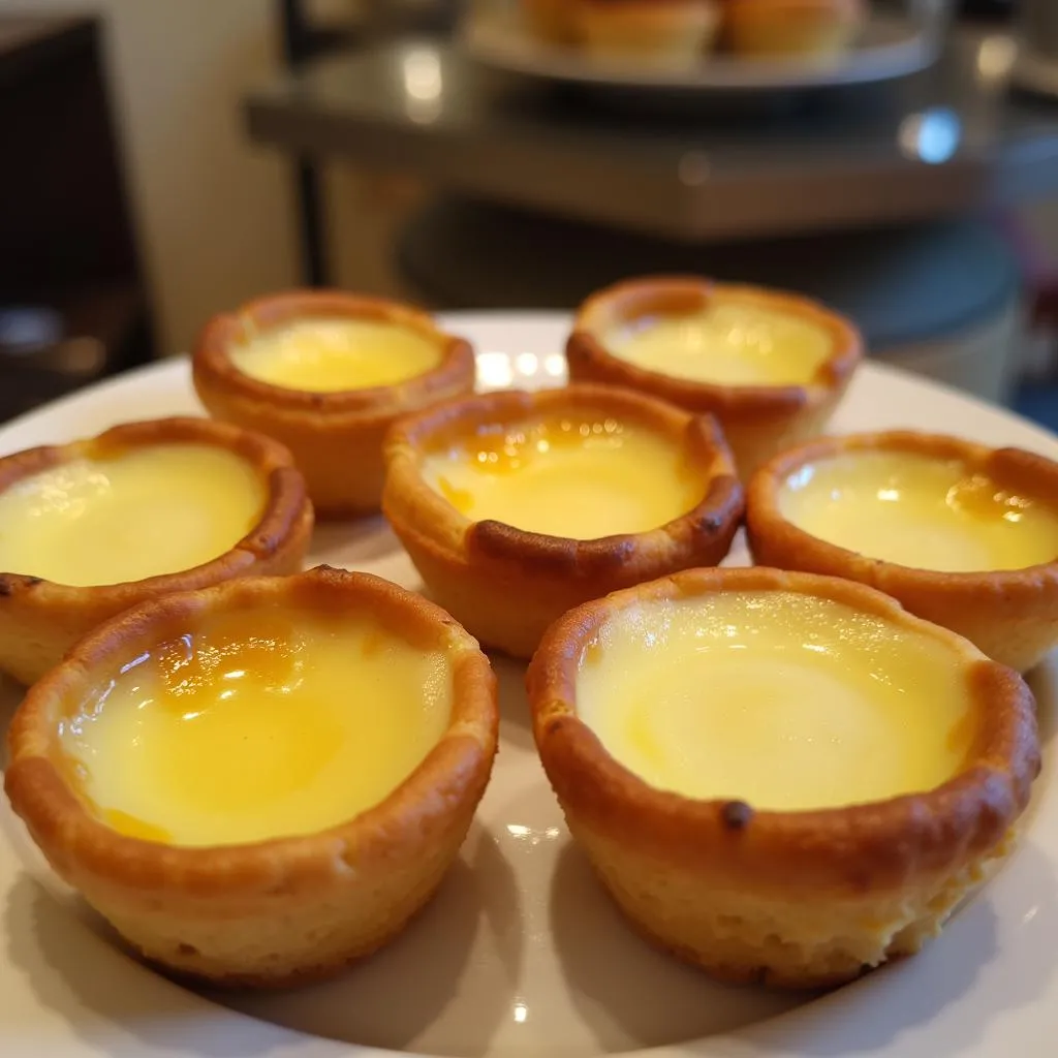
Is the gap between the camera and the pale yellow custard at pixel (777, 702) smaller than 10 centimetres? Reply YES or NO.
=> NO
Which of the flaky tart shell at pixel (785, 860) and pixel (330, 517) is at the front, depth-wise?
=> Looks like the flaky tart shell at pixel (785, 860).
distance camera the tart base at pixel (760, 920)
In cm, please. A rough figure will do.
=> Approximately 25 centimetres.
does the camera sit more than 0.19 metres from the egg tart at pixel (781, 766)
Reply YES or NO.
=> YES
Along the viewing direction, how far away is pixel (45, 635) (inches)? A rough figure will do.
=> 12 inches.
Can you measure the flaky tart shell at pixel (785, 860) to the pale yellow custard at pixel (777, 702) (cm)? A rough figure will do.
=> Estimated: 4 centimetres.
